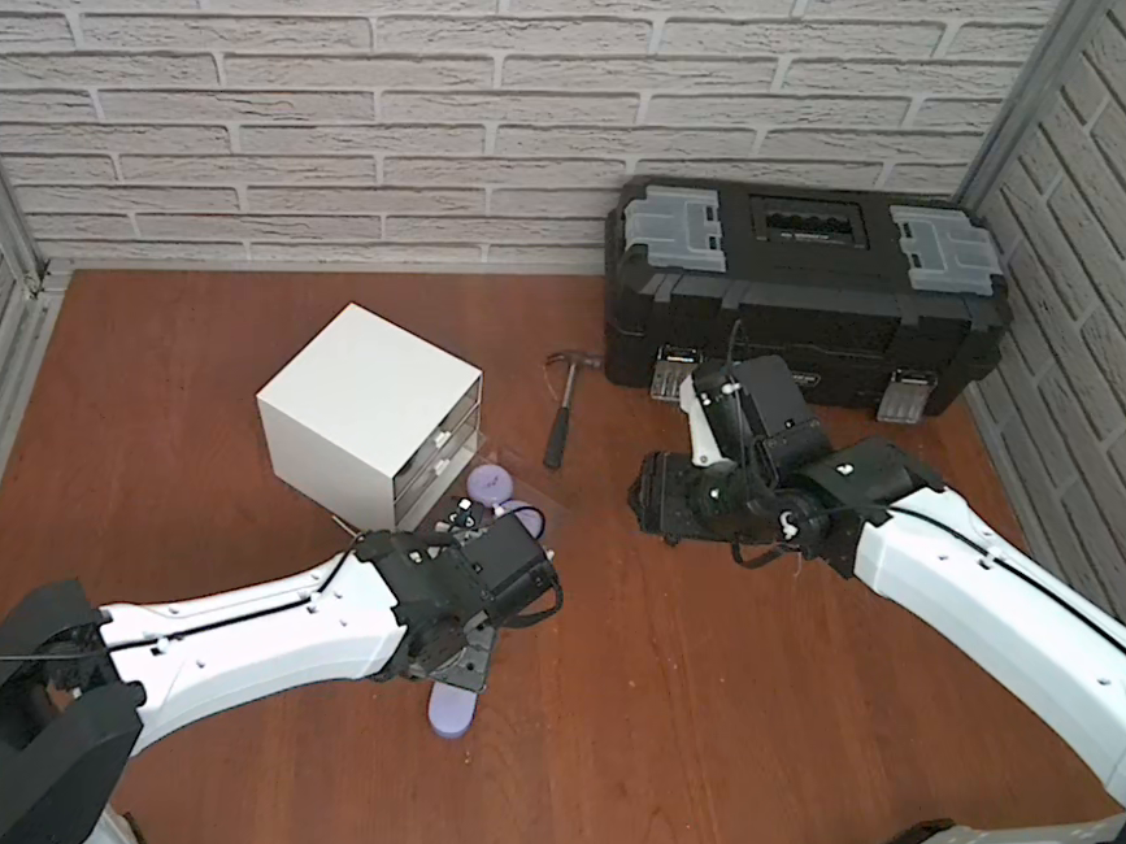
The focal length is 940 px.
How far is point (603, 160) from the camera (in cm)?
113.9
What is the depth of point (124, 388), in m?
1.105
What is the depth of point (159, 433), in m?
1.069
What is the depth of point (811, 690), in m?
0.885
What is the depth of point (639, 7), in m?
0.982
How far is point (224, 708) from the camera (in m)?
0.507
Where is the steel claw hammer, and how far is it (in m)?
(573, 361), 1.120 m
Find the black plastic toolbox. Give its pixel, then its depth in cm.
(721, 286), 98.0 cm
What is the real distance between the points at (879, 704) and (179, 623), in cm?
69.5
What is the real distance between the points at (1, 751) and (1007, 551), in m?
0.537
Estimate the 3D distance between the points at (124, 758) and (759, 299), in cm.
76.9
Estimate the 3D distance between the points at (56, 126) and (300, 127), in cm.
28.6
